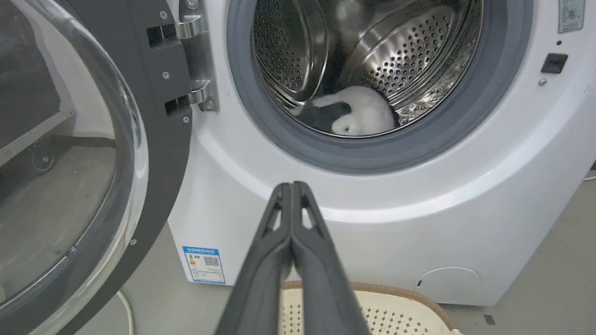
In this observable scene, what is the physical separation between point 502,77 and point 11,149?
19.60 inches

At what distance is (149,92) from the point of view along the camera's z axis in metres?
0.296

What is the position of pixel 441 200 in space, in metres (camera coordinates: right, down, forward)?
(0.210, 0.049, 0.444)

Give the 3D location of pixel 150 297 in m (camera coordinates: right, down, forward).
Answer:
(-0.309, 0.272, 0.609)

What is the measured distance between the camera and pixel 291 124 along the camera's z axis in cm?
46.3

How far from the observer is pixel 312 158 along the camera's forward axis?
1.432 feet

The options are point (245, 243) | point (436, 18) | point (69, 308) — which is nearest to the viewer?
point (69, 308)

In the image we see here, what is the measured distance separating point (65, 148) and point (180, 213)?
250mm

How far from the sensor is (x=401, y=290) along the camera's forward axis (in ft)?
1.504

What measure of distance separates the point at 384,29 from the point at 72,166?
2.149ft

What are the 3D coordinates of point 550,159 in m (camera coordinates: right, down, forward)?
(0.321, -0.010, 0.380)

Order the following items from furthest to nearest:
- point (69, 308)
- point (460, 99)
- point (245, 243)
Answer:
point (245, 243), point (460, 99), point (69, 308)

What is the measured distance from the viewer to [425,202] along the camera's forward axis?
45.2 cm

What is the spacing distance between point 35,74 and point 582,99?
1.740ft

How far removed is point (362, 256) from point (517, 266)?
25.9cm

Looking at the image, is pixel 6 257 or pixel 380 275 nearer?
pixel 6 257

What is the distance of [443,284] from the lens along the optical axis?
539 mm

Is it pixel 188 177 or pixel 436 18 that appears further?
pixel 436 18

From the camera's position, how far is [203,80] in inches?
14.73

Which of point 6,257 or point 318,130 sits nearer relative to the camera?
point 6,257

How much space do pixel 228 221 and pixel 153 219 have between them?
0.154m

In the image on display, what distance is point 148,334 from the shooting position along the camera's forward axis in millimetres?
550

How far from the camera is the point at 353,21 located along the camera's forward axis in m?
0.673
